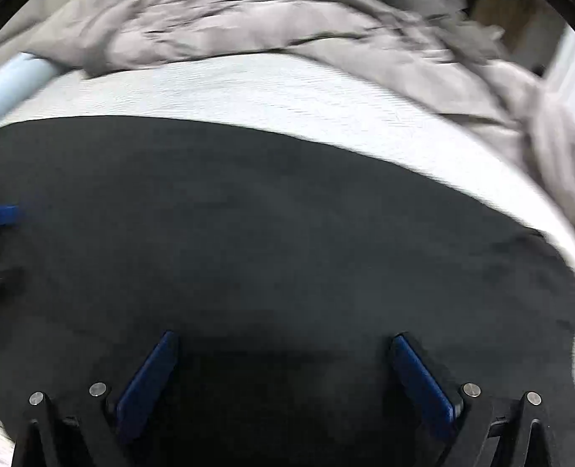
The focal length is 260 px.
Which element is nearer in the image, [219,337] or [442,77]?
[219,337]

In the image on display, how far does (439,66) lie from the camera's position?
16.58 inches

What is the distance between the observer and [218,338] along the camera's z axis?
0.343 feet

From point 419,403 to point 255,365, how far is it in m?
0.07

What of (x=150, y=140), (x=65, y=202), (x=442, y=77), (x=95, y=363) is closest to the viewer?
(x=95, y=363)

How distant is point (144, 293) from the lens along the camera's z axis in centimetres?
11.2

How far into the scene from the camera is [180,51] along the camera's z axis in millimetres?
431

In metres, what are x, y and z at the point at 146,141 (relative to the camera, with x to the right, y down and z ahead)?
(-0.124, -0.085, 0.195)

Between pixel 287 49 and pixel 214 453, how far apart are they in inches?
25.74

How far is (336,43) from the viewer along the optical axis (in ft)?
1.55

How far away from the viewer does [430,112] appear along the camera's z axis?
1.390 feet

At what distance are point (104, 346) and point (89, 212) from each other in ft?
0.30

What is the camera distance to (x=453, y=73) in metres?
0.41

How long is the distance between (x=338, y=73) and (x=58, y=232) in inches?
21.25

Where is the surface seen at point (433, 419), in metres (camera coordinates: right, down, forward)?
(0.049, 0.059, 0.057)

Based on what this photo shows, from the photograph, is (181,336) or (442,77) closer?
(181,336)

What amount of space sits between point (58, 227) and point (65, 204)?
0.02 m

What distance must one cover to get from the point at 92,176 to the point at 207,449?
7.58 inches

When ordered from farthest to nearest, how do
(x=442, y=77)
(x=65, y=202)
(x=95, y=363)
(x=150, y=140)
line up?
(x=442, y=77)
(x=150, y=140)
(x=65, y=202)
(x=95, y=363)

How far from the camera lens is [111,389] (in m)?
0.06

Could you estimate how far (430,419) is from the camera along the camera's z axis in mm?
59

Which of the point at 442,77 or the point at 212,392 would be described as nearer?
the point at 212,392

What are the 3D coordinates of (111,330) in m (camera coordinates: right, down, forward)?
(-0.085, 0.045, 0.097)
